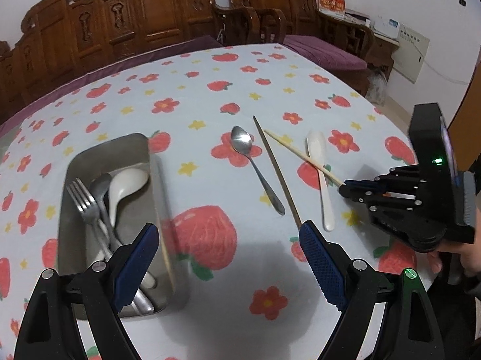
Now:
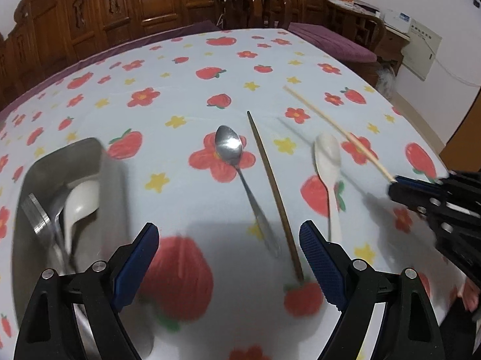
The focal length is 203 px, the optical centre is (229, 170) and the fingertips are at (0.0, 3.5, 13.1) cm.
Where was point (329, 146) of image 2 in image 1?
[318, 140]
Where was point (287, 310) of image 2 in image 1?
[295, 256]
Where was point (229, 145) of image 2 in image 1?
[241, 139]
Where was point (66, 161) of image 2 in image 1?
[106, 153]
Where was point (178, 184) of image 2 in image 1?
[204, 169]
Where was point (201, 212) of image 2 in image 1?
[224, 188]
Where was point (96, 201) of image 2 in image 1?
[138, 183]
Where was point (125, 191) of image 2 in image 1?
[161, 176]
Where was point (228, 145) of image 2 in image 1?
[241, 139]
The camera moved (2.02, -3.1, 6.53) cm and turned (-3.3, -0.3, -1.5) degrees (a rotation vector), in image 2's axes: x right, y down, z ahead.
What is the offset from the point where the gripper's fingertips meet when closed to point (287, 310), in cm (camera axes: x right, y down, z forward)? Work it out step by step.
Same point in image 1: (295, 256)
Lens distortion: too large to triangulate
Depth: about 12.8 cm
Right of the camera: about 4.6 cm
Down from the camera: about 11.2 cm
From the fingertips = (right, down, depth) - fingertips = (4.6, 11.2, 12.8) - (0.0, 3.5, 13.1) = (4.6, 7.7, -0.3) cm
Between the fingers? no
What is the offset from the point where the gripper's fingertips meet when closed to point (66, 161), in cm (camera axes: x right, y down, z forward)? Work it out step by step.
Same point in image 1: (106, 153)
Lens distortion: too large to triangulate
Depth: about 17.1 cm
Right of the camera: about -18.1 cm
Down from the camera: about -1.0 cm
From the fingertips = (right, down, depth) - fingertips = (-18.1, -1.0, 17.1) - (0.0, 3.5, 13.1) = (-18.1, -4.5, 4.0) cm
Between the fingers? no
